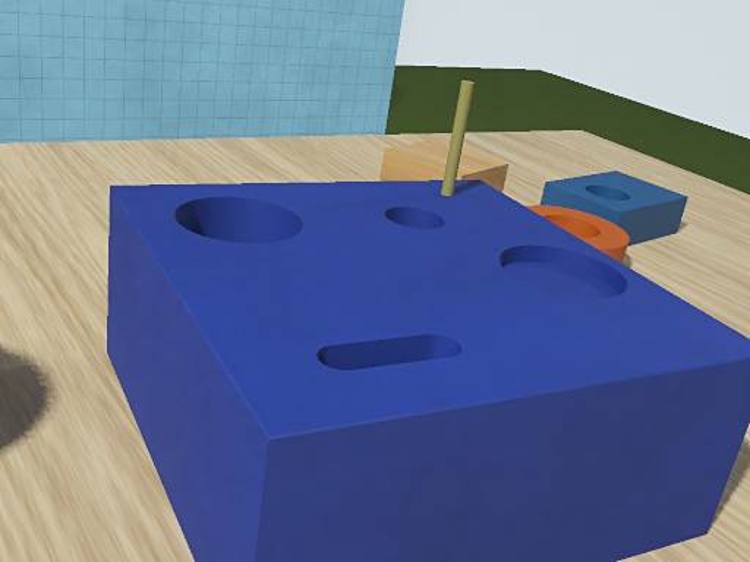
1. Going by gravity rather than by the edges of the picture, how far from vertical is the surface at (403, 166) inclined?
1 degree.
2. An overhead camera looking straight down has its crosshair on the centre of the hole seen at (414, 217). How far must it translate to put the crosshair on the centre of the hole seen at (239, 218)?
60 mm.
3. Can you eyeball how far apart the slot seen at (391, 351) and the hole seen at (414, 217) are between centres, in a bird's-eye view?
97 mm.
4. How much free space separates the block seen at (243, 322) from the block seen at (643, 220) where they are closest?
147 mm.
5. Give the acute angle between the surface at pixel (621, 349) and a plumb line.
90 degrees.
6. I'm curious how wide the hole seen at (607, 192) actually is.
26 mm.
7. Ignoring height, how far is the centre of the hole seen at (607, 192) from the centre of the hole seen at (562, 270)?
246 mm.
